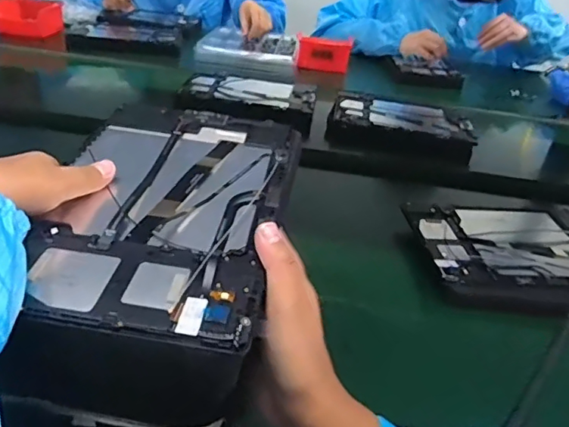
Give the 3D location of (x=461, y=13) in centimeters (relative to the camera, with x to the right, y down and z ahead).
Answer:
(45.7, -51.5, 130.2)

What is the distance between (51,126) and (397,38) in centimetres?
82.1

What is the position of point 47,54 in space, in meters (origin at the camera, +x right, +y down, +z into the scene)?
(-0.521, -0.350, 1.096)

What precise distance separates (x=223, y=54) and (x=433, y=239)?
0.659m

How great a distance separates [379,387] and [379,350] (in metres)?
0.032

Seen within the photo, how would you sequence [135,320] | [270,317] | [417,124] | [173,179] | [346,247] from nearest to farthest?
[135,320] → [270,317] → [173,179] → [346,247] → [417,124]

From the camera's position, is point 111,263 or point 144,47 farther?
point 144,47

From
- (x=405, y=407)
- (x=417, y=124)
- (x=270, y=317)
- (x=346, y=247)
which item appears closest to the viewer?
(x=270, y=317)

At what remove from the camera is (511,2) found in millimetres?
1275

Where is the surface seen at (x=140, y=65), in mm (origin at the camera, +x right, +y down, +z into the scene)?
(-320, -328, 1111)

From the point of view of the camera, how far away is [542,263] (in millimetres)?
575

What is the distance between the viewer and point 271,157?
0.379 meters

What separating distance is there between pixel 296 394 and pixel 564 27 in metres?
1.289

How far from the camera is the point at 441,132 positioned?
87.2 centimetres

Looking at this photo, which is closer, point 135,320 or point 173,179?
point 135,320

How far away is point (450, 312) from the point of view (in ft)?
1.633

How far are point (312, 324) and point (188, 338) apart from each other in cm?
7.0

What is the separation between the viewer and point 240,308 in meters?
0.251

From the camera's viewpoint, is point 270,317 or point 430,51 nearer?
point 270,317

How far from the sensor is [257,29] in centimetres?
117.2

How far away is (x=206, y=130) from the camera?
40.8 centimetres

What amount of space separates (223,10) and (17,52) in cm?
57.3

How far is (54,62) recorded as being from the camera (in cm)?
110.7
